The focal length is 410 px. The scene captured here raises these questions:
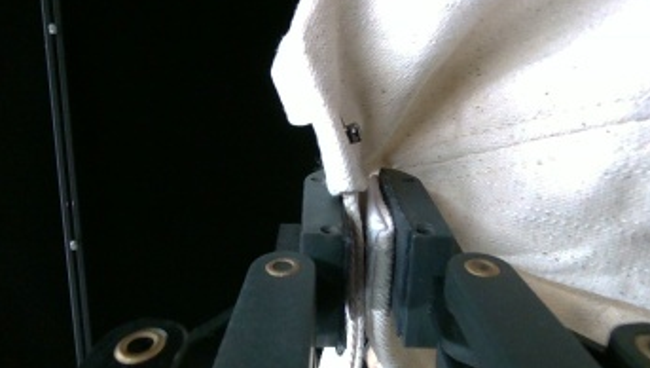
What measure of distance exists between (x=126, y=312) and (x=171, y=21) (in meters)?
0.80

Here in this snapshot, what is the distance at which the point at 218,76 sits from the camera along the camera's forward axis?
111.4 centimetres

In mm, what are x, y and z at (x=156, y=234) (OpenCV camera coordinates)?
(-466, 139, 1133)

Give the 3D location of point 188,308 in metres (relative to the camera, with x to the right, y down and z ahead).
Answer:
(-0.400, 0.363, 1.205)

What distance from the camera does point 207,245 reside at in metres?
1.19

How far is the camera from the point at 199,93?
110.7 centimetres

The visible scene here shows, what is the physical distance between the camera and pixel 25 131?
1016mm

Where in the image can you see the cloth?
(537,109)

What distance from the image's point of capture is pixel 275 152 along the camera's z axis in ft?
3.92

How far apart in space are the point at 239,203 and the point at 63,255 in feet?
1.57

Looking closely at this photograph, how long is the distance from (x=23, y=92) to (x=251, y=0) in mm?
617

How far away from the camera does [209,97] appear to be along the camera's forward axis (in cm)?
111.5

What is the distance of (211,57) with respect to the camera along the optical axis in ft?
3.61

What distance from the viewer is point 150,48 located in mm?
1056

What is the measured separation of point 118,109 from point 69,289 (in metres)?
0.50

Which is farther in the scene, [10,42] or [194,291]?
[194,291]
